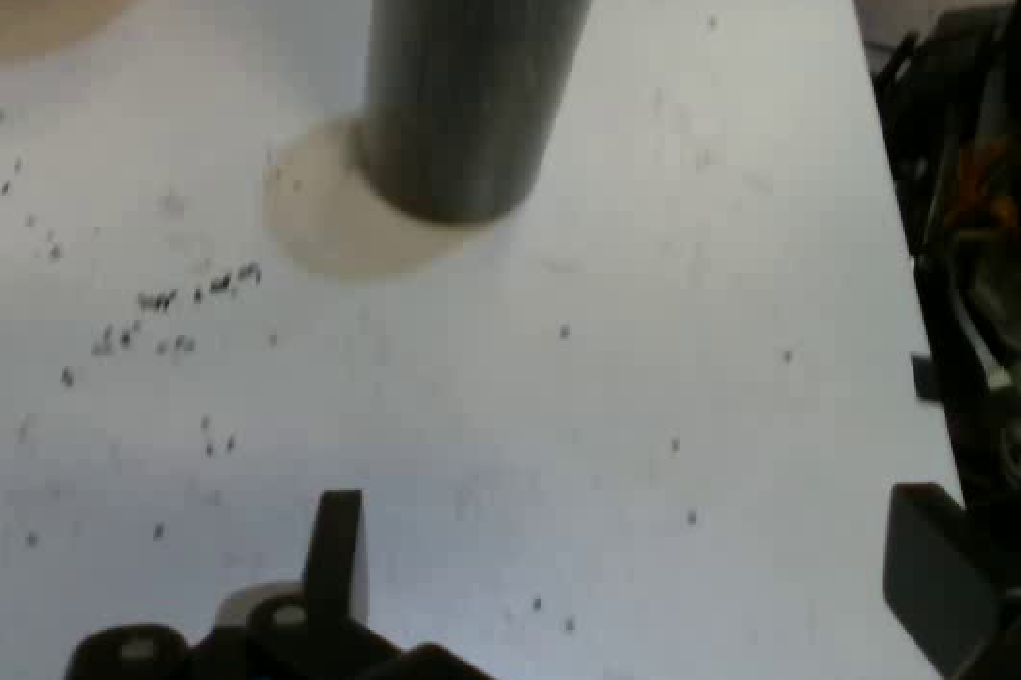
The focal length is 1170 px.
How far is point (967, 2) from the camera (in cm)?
130.5
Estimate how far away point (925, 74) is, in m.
0.842
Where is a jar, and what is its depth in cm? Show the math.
Pixel: (479, 30)
Endpoints: (370, 20), (576, 44)
Size in pixels = sqrt((576 - 370)^2 + (44 - 20)^2) = 207 px
True size ≈ 6.1 cm
Depth = focal length * true size / size in pixels = 1170 * 6.1 / 207 = 34.5 cm
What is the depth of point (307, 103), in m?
0.423
